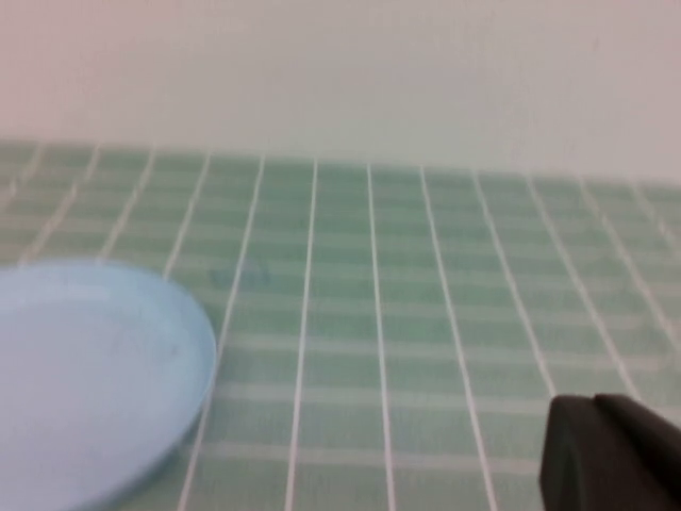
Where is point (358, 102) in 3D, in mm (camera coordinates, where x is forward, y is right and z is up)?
(547, 22, 137)

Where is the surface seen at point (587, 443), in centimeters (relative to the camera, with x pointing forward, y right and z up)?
(9.3, 3.7, -2.6)

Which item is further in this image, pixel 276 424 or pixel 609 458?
pixel 276 424

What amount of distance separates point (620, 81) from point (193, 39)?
349mm

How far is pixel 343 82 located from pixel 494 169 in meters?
0.16

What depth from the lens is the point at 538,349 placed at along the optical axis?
15.84 inches

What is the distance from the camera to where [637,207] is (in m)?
0.55

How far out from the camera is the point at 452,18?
1.653 ft

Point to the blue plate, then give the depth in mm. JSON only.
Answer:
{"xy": [84, 374], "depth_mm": 365}

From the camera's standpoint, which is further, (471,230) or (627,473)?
(471,230)

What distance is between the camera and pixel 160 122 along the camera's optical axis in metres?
0.57

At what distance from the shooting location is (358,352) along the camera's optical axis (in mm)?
391

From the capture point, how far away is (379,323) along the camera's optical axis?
0.41 metres

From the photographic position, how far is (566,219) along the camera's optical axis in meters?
0.53

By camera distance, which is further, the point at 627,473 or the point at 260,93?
the point at 260,93

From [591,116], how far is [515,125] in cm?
6.2

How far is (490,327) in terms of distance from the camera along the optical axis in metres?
0.42

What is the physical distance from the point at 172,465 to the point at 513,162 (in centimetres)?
39.8
